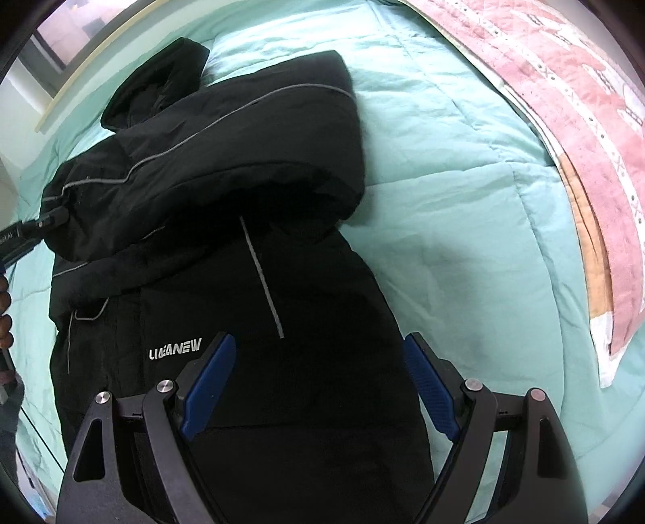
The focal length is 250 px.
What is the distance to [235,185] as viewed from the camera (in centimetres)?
16.9

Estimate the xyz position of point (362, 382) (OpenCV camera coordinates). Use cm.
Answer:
(2.7, 7.6, 15.4)

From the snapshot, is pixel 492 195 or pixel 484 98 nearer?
pixel 492 195

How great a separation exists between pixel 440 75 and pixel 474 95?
60 millimetres

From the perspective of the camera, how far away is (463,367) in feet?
0.498

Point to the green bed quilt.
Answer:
[463,210]

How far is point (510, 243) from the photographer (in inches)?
6.35

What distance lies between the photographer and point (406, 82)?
0.805 feet

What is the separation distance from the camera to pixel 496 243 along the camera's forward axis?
16.6 centimetres

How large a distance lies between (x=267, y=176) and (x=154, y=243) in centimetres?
15.1

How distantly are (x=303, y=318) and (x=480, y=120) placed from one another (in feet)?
0.949

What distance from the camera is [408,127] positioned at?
0.721ft

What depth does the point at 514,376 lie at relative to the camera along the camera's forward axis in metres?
0.133

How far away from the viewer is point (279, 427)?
0.470ft

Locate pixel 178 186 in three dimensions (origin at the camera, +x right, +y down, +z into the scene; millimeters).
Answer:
(-110, -63, 161)

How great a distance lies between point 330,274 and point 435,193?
0.116 metres

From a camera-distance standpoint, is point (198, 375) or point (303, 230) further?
point (303, 230)

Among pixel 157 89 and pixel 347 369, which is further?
pixel 157 89
